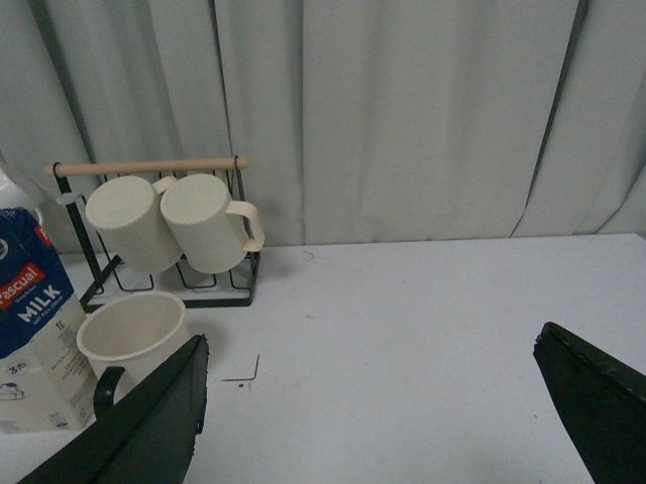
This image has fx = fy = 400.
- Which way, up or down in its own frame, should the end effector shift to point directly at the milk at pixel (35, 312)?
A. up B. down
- B
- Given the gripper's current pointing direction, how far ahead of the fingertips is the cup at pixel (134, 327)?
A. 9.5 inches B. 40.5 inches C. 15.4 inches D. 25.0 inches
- A
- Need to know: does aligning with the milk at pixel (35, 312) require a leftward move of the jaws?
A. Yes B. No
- A
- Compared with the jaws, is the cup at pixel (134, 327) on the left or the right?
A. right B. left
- B
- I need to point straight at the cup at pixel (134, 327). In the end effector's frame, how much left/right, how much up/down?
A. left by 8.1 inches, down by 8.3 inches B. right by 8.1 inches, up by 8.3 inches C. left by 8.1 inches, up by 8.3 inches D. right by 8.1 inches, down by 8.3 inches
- A
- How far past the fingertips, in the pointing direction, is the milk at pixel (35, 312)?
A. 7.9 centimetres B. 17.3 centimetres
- B
